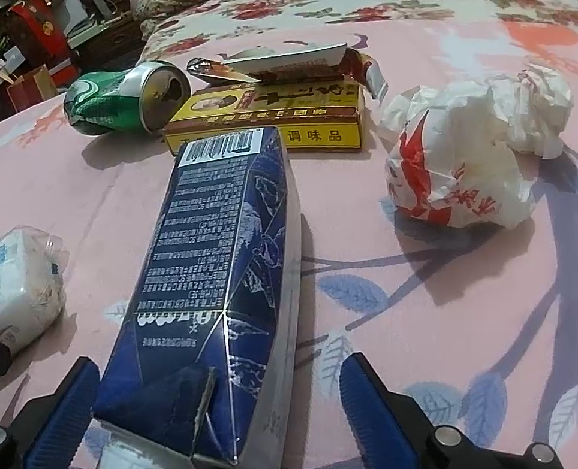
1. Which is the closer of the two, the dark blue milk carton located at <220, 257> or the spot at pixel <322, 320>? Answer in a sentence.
The dark blue milk carton located at <220, 257> is nearer.
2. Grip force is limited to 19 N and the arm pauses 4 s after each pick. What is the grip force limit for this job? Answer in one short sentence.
The grip force limit is 19 N.
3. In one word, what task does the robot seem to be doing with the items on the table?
Cleanup
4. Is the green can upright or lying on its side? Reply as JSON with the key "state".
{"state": "lying on its side"}
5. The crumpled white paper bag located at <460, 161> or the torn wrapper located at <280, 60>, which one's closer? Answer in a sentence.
The crumpled white paper bag is nearer the lens.
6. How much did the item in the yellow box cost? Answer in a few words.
Can't tell from the photo.
